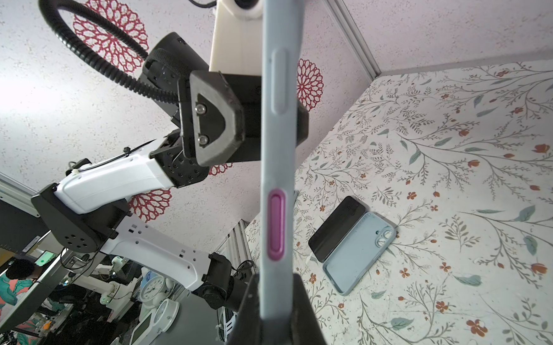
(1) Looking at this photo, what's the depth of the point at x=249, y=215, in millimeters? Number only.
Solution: 839
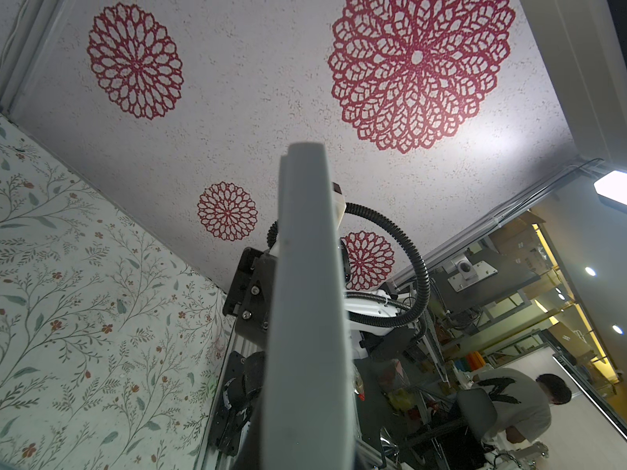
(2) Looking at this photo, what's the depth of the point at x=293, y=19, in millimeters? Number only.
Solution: 545
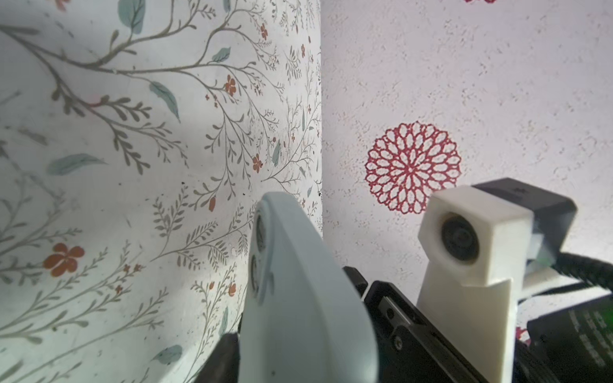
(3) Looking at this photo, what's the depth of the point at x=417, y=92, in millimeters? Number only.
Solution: 515
